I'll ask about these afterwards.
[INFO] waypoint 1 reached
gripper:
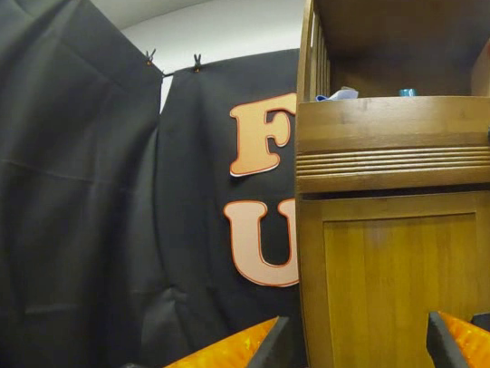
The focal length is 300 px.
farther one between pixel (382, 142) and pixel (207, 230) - pixel (207, 230)
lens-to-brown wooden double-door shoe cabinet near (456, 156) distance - 29.9 cm
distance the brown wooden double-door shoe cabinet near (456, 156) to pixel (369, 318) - 27.9 cm
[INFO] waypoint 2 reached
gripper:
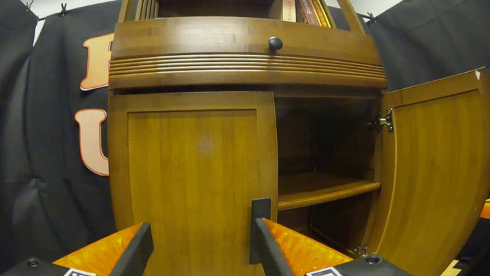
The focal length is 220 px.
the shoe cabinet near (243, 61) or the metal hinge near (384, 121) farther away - the metal hinge
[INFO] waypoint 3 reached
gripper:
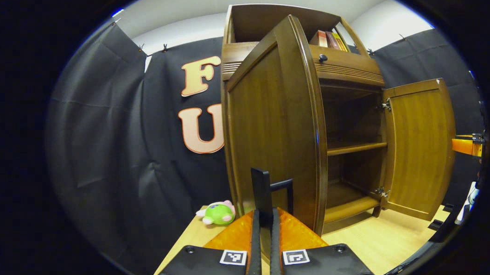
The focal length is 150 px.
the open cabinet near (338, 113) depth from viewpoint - 65.1 cm
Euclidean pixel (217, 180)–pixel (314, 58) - 90.8 cm
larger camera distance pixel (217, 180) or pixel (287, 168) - pixel (217, 180)
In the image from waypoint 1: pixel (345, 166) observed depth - 35.9 cm
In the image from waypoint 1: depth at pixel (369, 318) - 32.4 cm
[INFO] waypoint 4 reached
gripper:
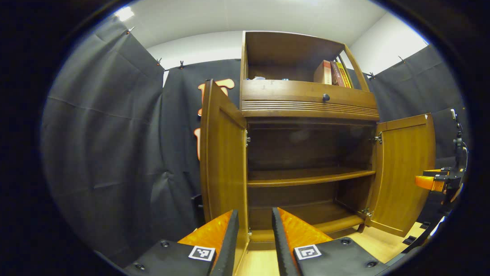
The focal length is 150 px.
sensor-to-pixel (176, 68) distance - 111.0 cm
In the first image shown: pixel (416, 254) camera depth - 31.2 cm
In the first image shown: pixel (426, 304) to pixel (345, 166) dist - 24.3 cm
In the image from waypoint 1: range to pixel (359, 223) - 34.7 cm
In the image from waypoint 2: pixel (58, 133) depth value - 70.1 cm
